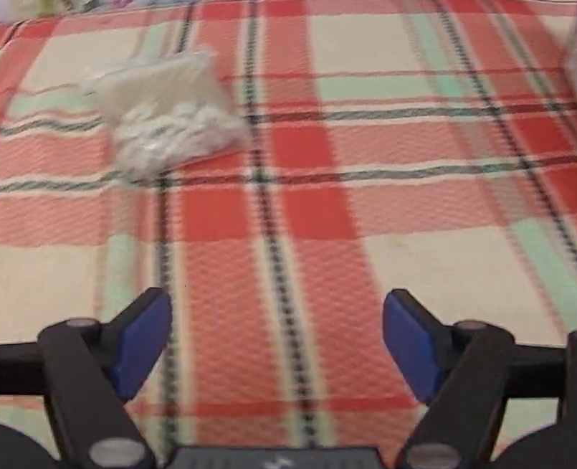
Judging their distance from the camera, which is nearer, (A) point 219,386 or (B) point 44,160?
(A) point 219,386

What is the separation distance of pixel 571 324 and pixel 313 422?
121 millimetres

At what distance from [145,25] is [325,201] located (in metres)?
0.212

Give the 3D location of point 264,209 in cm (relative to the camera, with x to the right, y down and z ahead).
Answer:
(-1.1, -1.2, 25.1)

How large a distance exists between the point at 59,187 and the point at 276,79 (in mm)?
146

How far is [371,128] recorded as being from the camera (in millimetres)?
294

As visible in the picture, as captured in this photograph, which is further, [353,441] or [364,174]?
[364,174]

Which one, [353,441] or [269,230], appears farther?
[269,230]

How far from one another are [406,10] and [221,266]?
269mm

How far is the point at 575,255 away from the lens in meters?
0.236

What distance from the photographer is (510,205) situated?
0.258 metres

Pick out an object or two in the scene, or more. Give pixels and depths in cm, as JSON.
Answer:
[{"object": "plaid tablecloth", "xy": [260, 208], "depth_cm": 25.2}]

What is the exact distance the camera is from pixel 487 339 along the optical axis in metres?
0.103

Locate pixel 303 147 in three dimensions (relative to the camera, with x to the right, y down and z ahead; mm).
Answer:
(8, -46, 281)

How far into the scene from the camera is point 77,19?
375 millimetres

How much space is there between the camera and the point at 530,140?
29.2cm

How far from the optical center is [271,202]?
254 millimetres

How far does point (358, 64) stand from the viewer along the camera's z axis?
332mm
